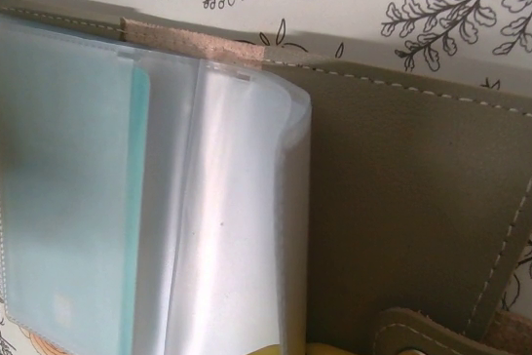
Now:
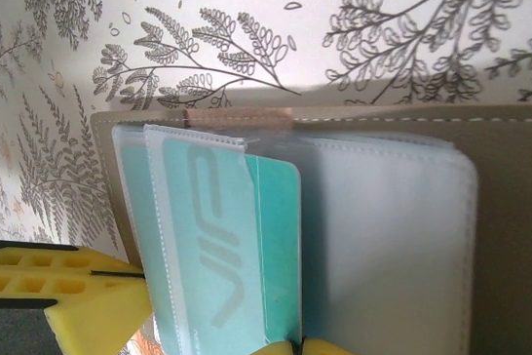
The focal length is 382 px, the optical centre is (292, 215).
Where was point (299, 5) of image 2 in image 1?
out of view
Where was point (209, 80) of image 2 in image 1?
out of view
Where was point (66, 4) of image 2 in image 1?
out of view
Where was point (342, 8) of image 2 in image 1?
out of view
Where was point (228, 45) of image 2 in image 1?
out of view
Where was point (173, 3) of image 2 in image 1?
out of view
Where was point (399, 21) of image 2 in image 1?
out of view
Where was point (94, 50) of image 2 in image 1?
out of view
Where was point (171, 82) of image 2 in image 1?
out of view
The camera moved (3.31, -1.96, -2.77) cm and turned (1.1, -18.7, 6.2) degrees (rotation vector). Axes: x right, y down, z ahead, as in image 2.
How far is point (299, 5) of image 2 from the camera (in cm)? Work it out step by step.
In image 1: out of view, so can't triangulate
Depth ~ 8.7 cm
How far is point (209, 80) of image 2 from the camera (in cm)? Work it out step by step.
In image 1: out of view, so can't triangulate
Depth ~ 11.3 cm
